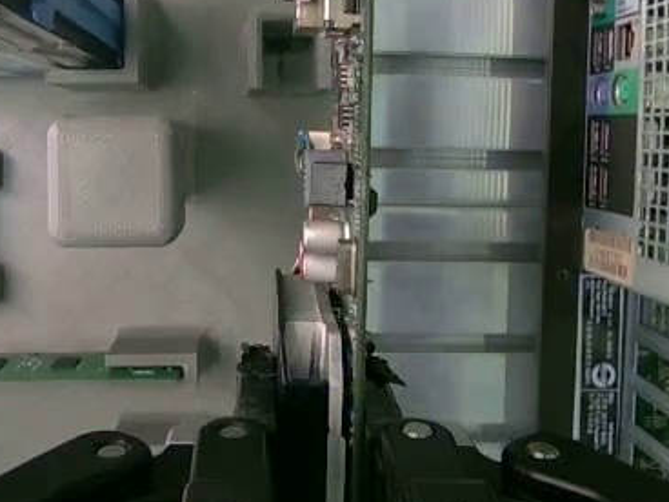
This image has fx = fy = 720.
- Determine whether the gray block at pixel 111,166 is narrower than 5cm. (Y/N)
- Y
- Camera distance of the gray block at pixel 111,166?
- 15.6cm
